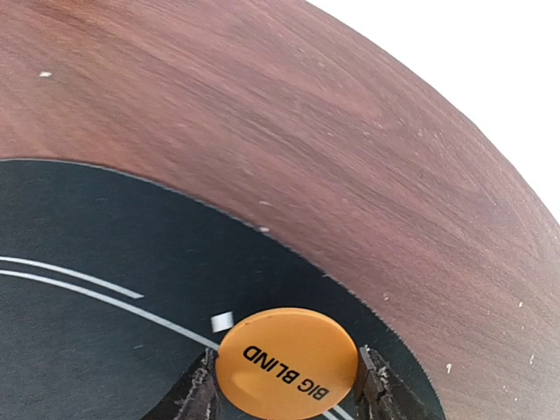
more remote of the spot at pixel (233, 340) and the spot at pixel (283, 189) ... spot at pixel (283, 189)
viewer distance to the spot at pixel (464, 295) (mm) ... 151
the spot at pixel (380, 199)-the spot at pixel (227, 256) closer to camera ... spot at pixel (227, 256)
the spot at pixel (215, 373) depth value (mm) ... 86
the spot at pixel (501, 319) camera depth (mm) ... 158
dist the spot at pixel (464, 295) to the spot at pixel (380, 199) (mm) ... 82
